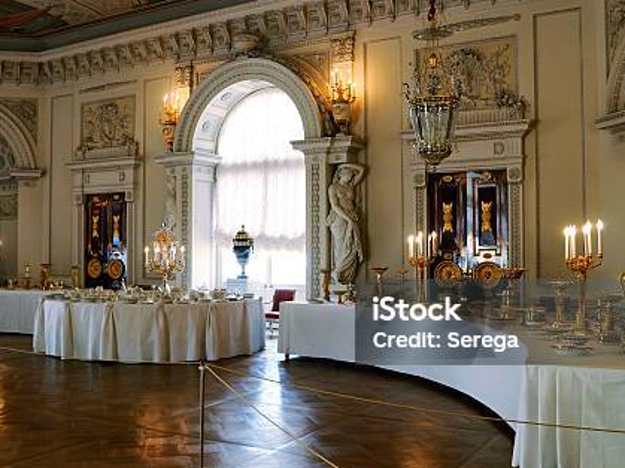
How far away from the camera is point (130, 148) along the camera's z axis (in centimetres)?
1285

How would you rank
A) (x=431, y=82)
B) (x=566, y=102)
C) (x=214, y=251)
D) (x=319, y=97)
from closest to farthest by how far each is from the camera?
(x=431, y=82) < (x=566, y=102) < (x=319, y=97) < (x=214, y=251)

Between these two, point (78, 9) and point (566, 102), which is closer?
point (566, 102)

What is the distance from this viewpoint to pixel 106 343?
27.9ft

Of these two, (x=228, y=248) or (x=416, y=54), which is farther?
(x=228, y=248)

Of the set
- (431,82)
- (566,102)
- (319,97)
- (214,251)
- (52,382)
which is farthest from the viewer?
(214,251)

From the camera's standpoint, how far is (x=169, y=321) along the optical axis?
28.1ft

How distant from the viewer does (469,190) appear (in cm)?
976

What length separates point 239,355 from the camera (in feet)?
30.4

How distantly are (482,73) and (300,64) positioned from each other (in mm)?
2941

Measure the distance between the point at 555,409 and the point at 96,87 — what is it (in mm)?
11421

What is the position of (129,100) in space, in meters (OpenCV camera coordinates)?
(-3.45, -2.51, 13.08)

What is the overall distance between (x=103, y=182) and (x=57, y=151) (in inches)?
58.2

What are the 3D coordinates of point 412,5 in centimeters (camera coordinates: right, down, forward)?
(142, -325, 1009)

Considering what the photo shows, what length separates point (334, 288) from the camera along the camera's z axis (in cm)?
1052

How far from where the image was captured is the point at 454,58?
9.83 metres

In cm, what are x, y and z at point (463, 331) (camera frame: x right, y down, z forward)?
(147, 96, 707)

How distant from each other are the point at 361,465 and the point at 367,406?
1788 mm

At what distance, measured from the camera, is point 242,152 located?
13062 millimetres

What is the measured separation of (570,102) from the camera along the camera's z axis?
9088 millimetres

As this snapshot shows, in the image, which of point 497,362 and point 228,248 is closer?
point 497,362

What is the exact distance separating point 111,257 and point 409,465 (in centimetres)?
965

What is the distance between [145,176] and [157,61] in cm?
211
